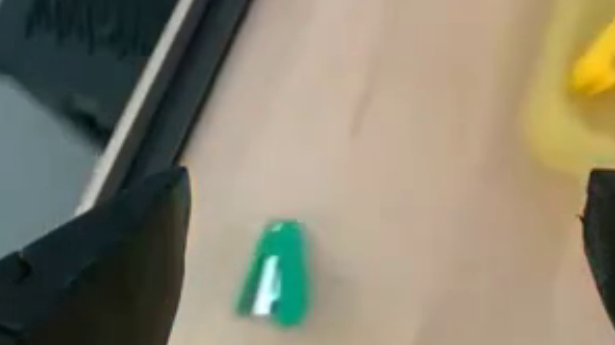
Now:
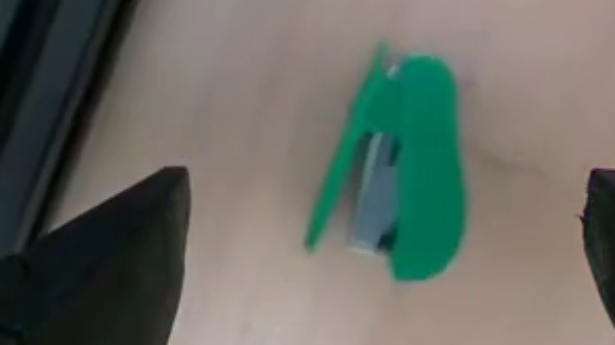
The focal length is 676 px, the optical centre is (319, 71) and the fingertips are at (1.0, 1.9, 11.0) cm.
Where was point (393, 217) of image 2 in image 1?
[277, 296]
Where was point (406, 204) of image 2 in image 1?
[283, 291]
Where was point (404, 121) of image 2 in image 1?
[281, 250]
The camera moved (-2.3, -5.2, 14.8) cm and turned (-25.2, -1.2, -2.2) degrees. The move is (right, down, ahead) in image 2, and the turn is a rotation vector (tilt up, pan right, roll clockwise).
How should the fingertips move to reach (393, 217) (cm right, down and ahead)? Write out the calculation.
In image 1: (277, 296)
Lens distortion: small
Without the rotation = (277, 296) rotated by (25.2, 1.2, 2.2) degrees = (290, -11)
Parallax in y = -11 - 217 = -228 px
Pixels from centre = -11 - 71 = -82 px
Depth = (focal length · move down - pixels from centre · move ahead) / parallax = (676 · (-5.2) - (-82) · 14.8) / (-228) = (-3515.2 - (-1213.6)) / (-228) = -2301.6 / (-228) = 10.1 cm
Right of the camera = (x - centre x) · depth / focal length = (393 - 319) · 10.1 / 676 = 1.1 cm
Down from the camera = (y - centre y) · depth / focal length = (217 - 71) · 10.1 / 676 = 2.2 cm
From the fingertips = (right, down, depth) - fingertips = (1.1, 2.2, 10.1) - (1.0, 1.9, 11.0) = (0.1, 0.3, -0.9) cm
Between the fingers? yes
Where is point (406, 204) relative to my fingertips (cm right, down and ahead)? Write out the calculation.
In image 1: (283, 291)
Lens distortion: small
Without the rotation = (283, 291) rotated by (25.2, 1.2, 2.2) degrees = (296, -15)
Parallax in y = -15 - 204 = -219 px
Pixels from centre = -15 - 71 = -86 px
Depth = (focal length · move down - pixels from centre · move ahead) / parallax = (676 · (-5.2) - (-86) · 14.8) / (-219) = (-3515.2 - (-1272.8)) / (-219) = -2242.4 / (-219) = 10.2 cm
Right of the camera = (x - centre x) · depth / focal length = (406 - 319) · 10.2 / 676 = 1.3 cm
Down from the camera = (y - centre y) · depth / focal length = (204 - 71) · 10.2 / 676 = 2.0 cm
From the fingertips = (right, down, depth) - fingertips = (1.3, 2.0, 10.2) - (1.0, 1.9, 11.0) = (0.3, 0.1, -0.8) cm
Between the fingers? yes
